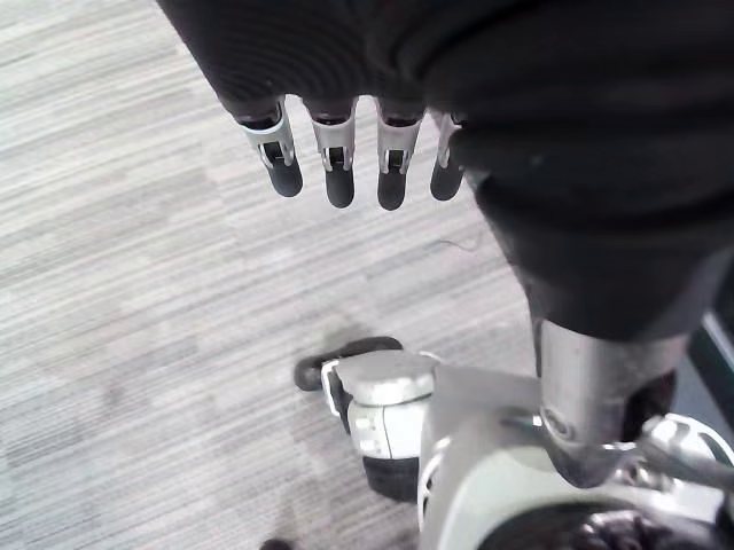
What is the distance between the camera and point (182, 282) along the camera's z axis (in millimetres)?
655

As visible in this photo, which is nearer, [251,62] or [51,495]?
[251,62]

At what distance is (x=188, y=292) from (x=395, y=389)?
0.528 m

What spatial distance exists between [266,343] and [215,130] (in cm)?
46.4

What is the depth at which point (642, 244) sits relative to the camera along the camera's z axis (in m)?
0.063

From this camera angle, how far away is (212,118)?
736 millimetres

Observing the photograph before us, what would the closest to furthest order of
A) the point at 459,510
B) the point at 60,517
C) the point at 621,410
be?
the point at 621,410, the point at 459,510, the point at 60,517

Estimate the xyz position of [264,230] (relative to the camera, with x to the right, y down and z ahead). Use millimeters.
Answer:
(-223, -108, 682)

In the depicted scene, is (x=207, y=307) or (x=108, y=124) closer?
(x=207, y=307)

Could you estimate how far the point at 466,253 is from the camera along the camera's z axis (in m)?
0.678

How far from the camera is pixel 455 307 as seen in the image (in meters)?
0.653

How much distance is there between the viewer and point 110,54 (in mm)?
774

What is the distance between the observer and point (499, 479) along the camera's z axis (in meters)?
0.171

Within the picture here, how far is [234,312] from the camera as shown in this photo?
64.4 cm

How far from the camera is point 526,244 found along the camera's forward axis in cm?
7.4

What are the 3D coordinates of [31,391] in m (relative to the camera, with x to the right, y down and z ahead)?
(-0.608, 0.185, 0.604)

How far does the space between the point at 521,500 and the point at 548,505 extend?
0.039ft

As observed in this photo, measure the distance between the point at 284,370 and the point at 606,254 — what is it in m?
0.615

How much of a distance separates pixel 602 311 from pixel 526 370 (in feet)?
2.004

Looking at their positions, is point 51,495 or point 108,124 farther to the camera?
point 108,124

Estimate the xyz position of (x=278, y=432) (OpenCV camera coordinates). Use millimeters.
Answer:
(-171, 253, 599)

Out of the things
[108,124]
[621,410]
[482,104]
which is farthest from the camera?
[108,124]

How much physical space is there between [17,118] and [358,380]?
3.207 feet
